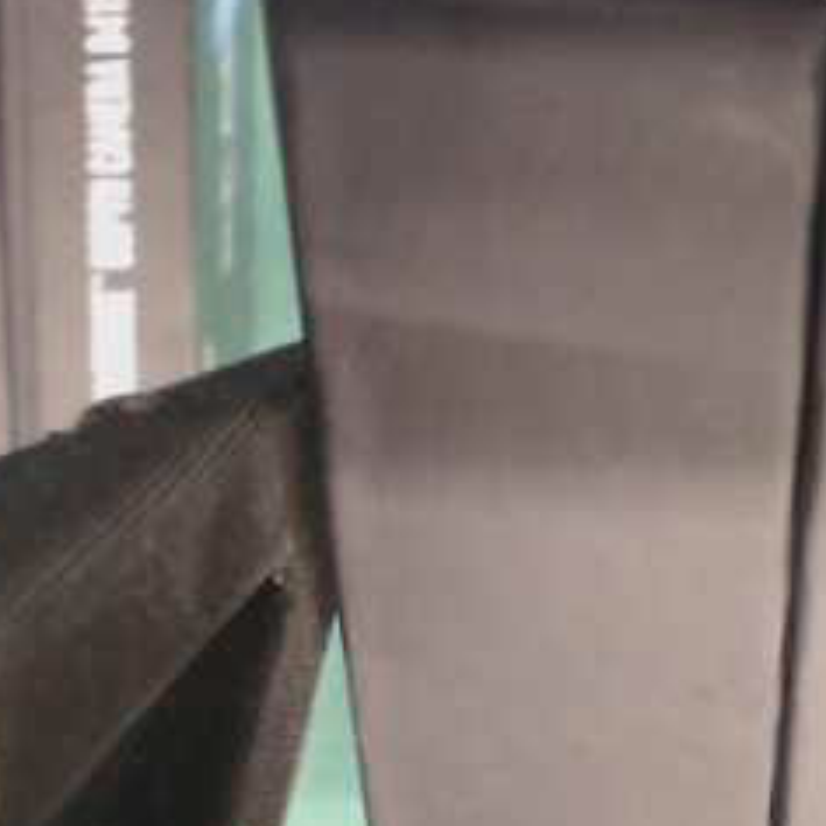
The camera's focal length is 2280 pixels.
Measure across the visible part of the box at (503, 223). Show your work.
Actual span ≈ 2.6 cm
Opposite edges: (295, 223), (810, 223)
Span in pixels = 810 - 295 = 515 px
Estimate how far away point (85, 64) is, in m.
0.28
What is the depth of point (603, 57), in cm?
10.8
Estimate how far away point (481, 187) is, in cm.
11.3
